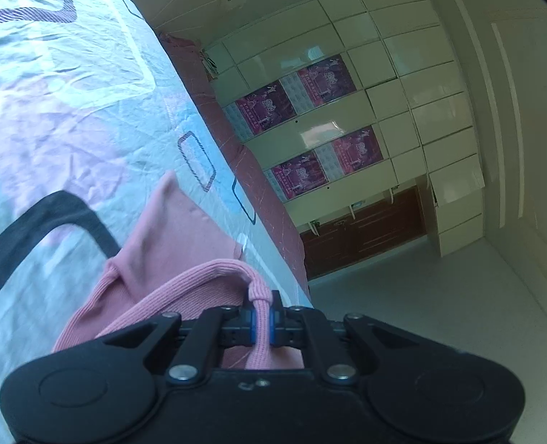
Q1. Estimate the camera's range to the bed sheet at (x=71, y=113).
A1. 0.20 meters.

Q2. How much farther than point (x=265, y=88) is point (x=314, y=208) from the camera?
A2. 0.61 meters.

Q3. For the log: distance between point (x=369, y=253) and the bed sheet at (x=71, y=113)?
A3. 3.90 meters.

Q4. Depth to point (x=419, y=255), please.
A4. 3.40 meters.

